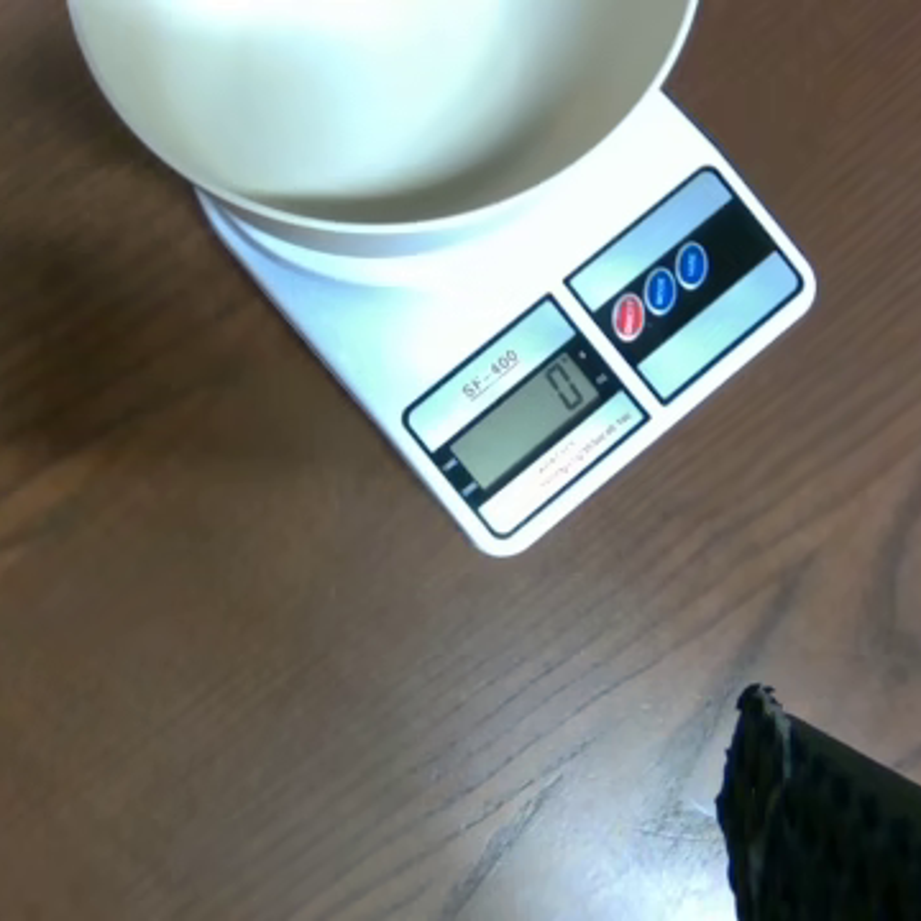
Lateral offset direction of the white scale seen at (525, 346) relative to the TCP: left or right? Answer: right
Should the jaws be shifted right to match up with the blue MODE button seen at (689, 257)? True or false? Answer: True
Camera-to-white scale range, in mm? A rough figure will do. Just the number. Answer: 286
